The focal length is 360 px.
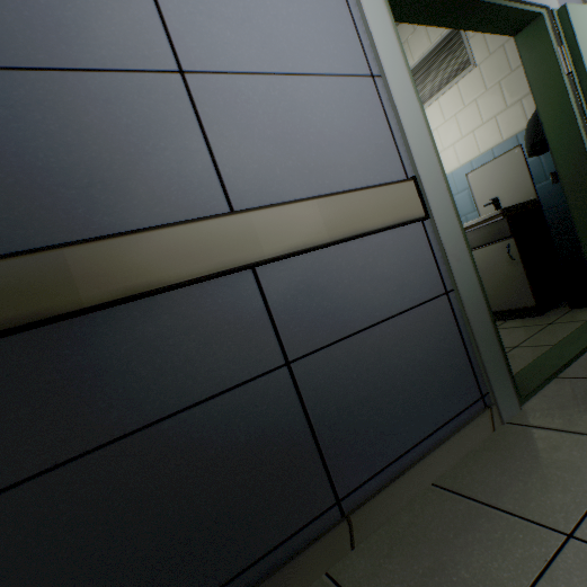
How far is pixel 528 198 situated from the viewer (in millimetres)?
3279

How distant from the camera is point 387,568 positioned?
3.27 ft

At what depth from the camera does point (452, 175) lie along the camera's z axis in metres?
3.91

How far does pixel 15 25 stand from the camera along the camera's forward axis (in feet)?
3.36

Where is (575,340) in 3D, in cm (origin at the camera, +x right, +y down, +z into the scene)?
(172, 29, 207)

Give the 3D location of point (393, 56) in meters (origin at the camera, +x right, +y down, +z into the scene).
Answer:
(0.44, -1.03, 1.60)

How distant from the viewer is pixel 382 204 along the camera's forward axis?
139 cm

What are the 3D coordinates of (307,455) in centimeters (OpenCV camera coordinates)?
(5, 52, 114)

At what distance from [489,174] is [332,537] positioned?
3.64m

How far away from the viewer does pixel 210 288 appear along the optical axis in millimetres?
1107

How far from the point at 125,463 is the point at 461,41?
4.31 m

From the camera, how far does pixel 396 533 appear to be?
1.12 metres

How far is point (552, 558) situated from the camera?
0.83 m

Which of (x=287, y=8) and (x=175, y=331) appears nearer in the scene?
(x=175, y=331)

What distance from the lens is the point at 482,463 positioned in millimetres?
1300

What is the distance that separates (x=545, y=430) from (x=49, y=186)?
1.86 meters

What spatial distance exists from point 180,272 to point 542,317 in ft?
10.1

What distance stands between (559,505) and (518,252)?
8.10 feet

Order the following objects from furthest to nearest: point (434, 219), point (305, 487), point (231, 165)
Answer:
point (434, 219)
point (231, 165)
point (305, 487)

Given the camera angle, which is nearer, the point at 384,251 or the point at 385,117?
the point at 384,251

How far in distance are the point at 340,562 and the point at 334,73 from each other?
176 cm

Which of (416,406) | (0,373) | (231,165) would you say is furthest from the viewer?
(416,406)

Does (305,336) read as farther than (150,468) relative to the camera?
Yes
